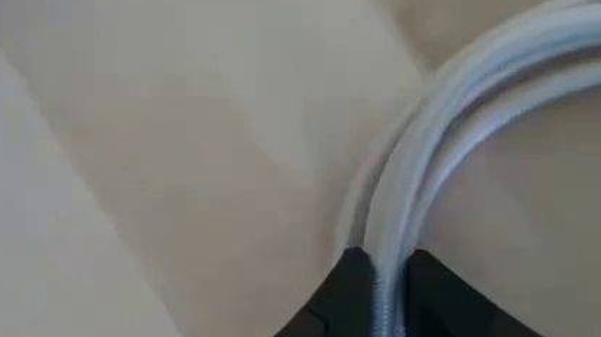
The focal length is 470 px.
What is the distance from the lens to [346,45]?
0.125 m

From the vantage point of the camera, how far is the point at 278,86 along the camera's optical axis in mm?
127

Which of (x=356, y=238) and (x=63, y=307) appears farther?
(x=63, y=307)

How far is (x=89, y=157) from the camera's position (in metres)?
0.137

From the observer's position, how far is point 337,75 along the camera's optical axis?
0.408ft

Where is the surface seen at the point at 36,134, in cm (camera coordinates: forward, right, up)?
(14.0, -7.5, 1.0)

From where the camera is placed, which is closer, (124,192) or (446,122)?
(446,122)

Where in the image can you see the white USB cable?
(521, 72)

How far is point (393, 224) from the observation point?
4.06 inches

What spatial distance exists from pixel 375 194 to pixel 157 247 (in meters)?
0.062

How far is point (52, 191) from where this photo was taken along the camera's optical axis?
0.138 metres

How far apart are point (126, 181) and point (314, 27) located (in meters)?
0.067

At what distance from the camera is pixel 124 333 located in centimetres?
13.1

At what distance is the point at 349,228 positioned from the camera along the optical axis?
0.380 feet

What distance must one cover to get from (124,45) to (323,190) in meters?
0.070

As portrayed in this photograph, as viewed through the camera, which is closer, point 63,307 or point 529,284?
point 529,284

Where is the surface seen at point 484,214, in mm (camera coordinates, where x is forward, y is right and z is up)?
(114, 47, -12)

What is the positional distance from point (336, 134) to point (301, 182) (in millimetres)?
16
